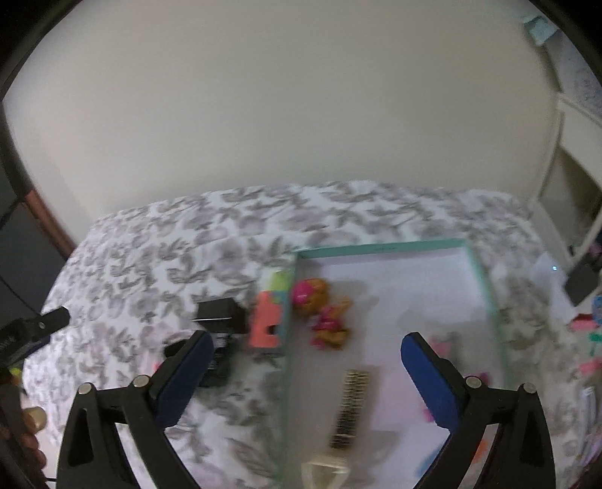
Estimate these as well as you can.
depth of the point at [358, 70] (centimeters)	27
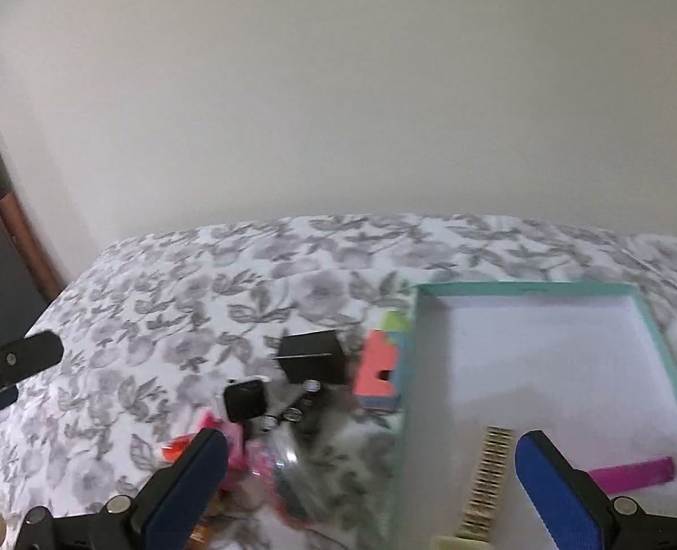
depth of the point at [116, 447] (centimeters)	28
